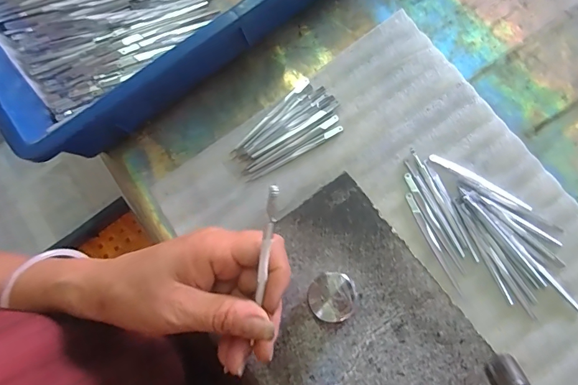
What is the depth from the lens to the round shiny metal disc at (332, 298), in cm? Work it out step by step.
Opposite edges: (332, 271), (332, 325)
Physical size across the view ≈ 4.0 cm
Apparent size = 325 - 271 = 54 px
Focal length ≈ 380 px
Depth = focal length × physical size / apparent size = 380 × 4.0 / 54 = 28.1 cm
